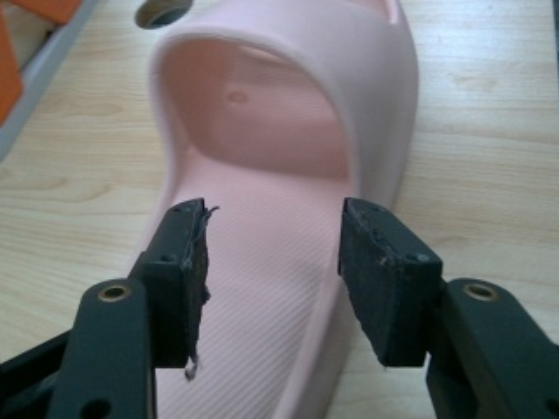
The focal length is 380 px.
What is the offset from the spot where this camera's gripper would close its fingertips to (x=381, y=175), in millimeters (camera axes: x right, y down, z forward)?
(41, -20, 38)

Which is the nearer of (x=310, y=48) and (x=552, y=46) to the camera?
(x=310, y=48)

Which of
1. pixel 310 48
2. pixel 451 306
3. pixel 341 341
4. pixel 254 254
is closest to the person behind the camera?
pixel 451 306

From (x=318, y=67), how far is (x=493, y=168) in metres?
0.103

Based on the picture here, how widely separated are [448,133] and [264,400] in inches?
5.73

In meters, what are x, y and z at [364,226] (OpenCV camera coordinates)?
(0.019, 0.004, 0.089)

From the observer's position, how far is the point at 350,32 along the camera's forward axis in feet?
0.449

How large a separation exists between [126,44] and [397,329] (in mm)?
284

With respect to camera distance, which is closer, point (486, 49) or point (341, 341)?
point (341, 341)

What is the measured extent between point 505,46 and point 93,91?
25.3 centimetres

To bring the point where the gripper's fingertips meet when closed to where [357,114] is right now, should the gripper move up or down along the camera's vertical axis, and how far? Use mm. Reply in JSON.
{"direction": "up", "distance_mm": 38}

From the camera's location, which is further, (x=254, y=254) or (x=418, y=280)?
(x=254, y=254)

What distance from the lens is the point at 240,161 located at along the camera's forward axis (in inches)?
7.30

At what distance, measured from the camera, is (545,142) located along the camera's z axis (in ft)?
0.585

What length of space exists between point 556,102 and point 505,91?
0.021m

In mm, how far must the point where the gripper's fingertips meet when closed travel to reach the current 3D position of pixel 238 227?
64

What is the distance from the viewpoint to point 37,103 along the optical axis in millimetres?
261

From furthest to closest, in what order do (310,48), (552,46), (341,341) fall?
1. (552,46)
2. (341,341)
3. (310,48)

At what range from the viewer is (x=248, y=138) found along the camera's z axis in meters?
0.184

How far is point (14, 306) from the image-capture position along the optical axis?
0.181 m

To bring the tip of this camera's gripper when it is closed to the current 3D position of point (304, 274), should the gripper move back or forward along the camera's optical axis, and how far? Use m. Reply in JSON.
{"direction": "forward", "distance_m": 0.048}

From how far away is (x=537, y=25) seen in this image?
21.3cm

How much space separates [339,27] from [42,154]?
0.664 feet

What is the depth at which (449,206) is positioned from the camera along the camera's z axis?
17.0cm

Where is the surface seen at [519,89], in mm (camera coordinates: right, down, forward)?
(116, -58, 195)

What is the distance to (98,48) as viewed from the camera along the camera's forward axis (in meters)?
0.281

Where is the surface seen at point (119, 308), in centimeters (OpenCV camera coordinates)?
(-2.8, 1.7, 6.3)
